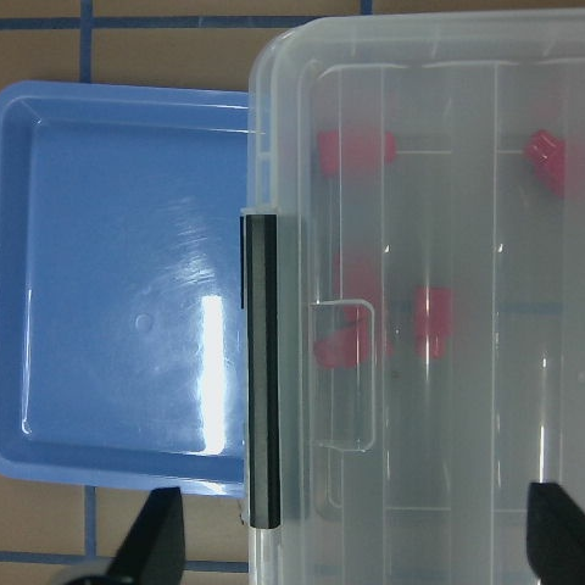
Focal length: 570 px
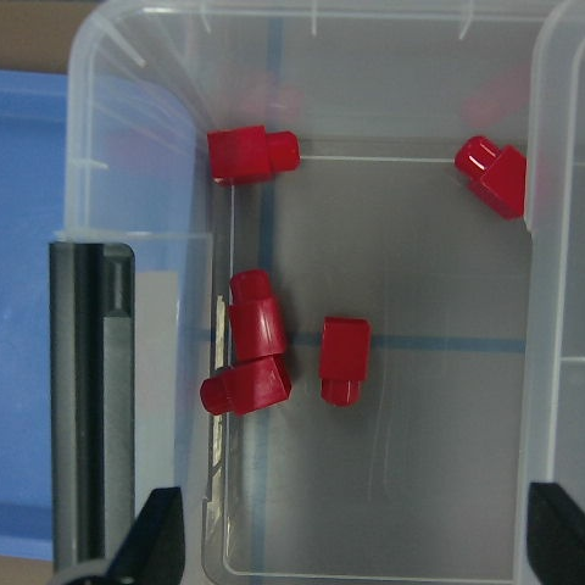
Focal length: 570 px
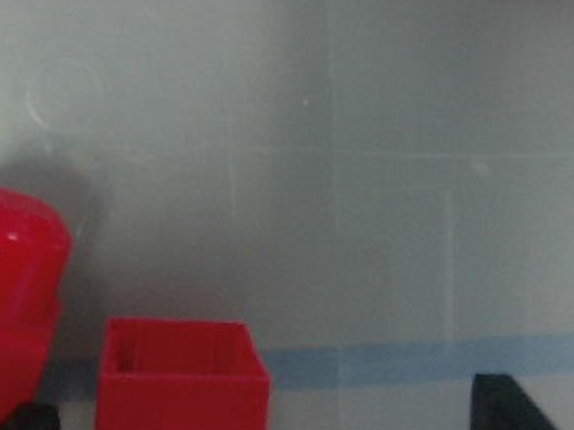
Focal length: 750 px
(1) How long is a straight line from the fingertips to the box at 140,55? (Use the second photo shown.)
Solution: 8.1 in
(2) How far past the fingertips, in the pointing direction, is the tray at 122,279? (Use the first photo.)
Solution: 13.2 in
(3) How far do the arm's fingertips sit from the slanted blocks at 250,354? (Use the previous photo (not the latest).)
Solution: 8.3 in
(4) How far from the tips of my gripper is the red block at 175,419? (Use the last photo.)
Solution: 1.2 in
